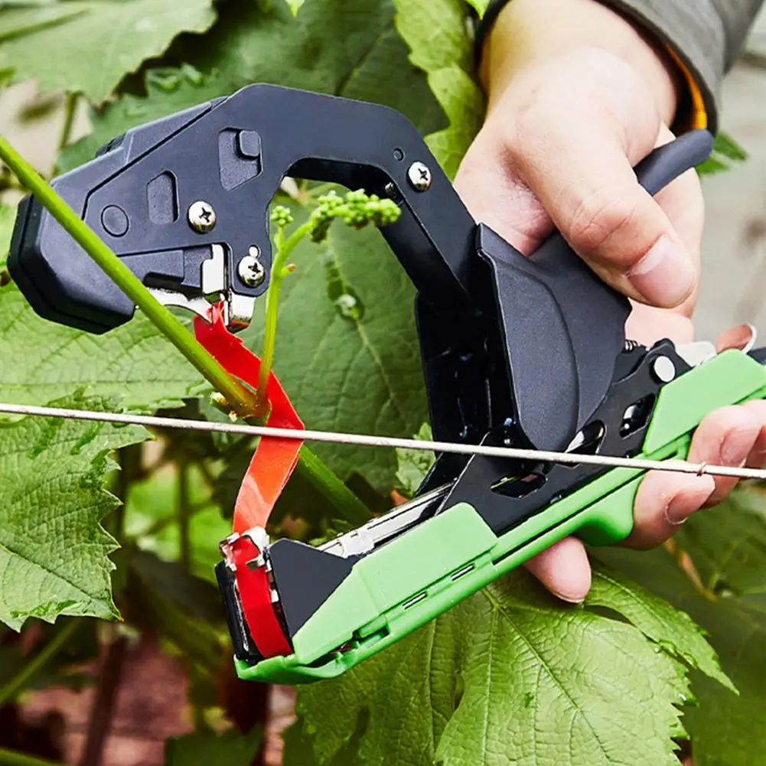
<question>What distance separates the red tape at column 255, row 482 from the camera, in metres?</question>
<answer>Somewhere near 0.359 metres.</answer>
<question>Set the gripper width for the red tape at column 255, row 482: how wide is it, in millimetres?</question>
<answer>12 millimetres, roughly.</answer>
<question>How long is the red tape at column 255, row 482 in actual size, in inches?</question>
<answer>Probably 3.4 inches.</answer>
